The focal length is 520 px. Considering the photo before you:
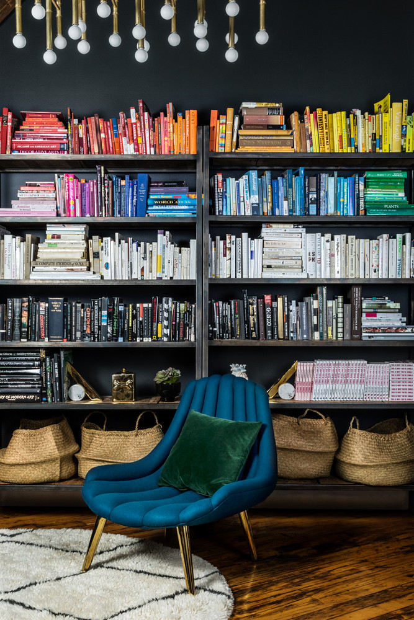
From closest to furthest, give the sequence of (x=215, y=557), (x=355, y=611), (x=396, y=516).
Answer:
(x=355, y=611)
(x=215, y=557)
(x=396, y=516)

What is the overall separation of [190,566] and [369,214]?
7.25 ft

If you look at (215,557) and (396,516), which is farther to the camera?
(396,516)

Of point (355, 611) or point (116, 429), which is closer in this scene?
point (355, 611)

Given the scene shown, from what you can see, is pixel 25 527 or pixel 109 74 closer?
pixel 25 527

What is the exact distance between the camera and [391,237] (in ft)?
11.0

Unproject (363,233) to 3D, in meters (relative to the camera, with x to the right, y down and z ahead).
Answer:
(1.04, -0.51, 3.45)

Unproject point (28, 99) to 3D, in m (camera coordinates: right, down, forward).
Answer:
(-1.18, -1.39, 3.44)

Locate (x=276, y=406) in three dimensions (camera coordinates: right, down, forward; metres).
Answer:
(0.41, 0.57, 3.07)

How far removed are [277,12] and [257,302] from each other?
193 cm

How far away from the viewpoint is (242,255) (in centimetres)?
317

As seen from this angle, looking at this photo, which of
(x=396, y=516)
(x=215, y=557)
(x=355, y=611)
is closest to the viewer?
(x=355, y=611)

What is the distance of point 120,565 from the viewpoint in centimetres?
236

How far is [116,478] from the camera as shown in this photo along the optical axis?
247 cm

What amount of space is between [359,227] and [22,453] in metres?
2.53

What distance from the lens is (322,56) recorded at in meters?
3.42

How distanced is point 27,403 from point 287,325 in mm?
1634

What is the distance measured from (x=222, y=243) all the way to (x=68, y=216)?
0.95 m

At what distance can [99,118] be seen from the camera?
3268 mm

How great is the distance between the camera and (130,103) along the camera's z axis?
3438mm

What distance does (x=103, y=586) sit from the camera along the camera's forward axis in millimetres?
2178

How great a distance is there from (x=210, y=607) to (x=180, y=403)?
1017 mm

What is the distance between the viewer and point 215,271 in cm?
318
